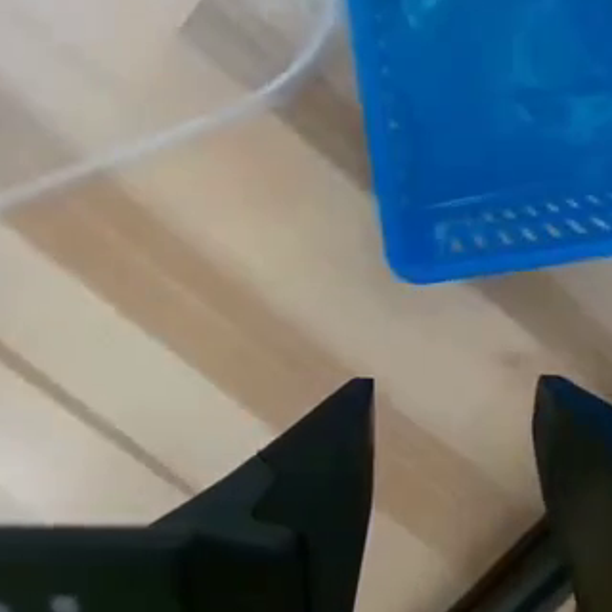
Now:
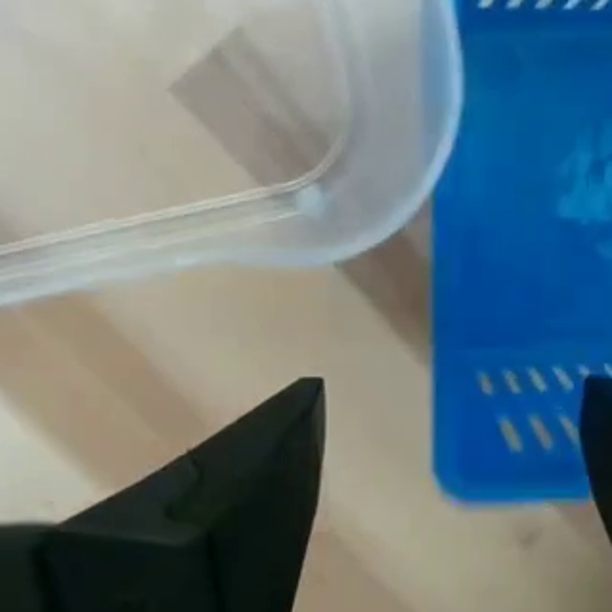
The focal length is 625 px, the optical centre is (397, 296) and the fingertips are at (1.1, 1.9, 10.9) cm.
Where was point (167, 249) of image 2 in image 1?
[167, 134]
